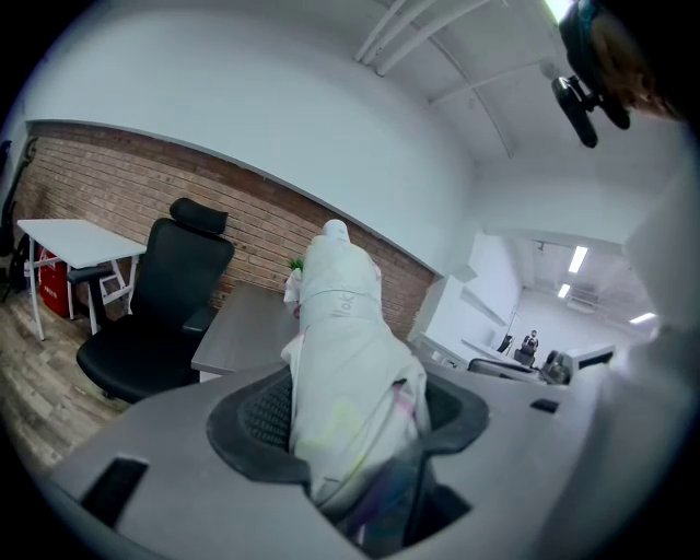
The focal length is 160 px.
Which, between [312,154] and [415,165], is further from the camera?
[415,165]

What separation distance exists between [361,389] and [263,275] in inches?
44.58

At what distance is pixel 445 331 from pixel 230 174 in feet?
8.652

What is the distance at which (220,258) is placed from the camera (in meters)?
0.770

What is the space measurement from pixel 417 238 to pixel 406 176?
1.803 feet

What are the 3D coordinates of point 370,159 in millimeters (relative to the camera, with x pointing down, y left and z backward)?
(-880, -152, -1044)

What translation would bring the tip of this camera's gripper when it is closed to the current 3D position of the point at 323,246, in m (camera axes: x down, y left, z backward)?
(-0.081, 0.030, -0.026)

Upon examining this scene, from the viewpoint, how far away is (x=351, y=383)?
0.240 ft

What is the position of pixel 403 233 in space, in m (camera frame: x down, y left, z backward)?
(-0.386, -0.449, -1.319)

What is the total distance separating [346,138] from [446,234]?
4.428 feet

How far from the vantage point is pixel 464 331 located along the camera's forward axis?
2.645 meters

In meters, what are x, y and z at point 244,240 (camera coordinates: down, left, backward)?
(-0.252, 0.668, -0.937)

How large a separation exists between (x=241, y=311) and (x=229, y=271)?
48.4 cm

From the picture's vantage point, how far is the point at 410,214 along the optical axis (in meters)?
1.312

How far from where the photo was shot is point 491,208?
150.2 cm

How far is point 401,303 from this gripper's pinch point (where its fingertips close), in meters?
1.688

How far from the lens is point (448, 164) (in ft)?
4.668

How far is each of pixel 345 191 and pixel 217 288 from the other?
1061mm

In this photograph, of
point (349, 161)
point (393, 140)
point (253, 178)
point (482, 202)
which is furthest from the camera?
point (482, 202)

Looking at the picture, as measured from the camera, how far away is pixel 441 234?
155.2cm

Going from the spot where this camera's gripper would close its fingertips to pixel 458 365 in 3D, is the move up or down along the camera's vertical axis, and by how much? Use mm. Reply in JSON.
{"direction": "down", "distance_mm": 700}

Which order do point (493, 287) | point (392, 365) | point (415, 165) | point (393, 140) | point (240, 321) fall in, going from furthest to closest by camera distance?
point (493, 287) > point (415, 165) > point (393, 140) > point (240, 321) > point (392, 365)

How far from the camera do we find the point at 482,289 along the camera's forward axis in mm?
2407

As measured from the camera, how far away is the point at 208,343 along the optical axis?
358 mm

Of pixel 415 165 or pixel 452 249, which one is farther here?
pixel 452 249

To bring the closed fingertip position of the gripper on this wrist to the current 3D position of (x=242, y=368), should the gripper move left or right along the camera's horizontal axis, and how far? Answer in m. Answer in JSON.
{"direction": "left", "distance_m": 0.281}

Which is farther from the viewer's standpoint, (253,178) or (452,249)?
(452,249)
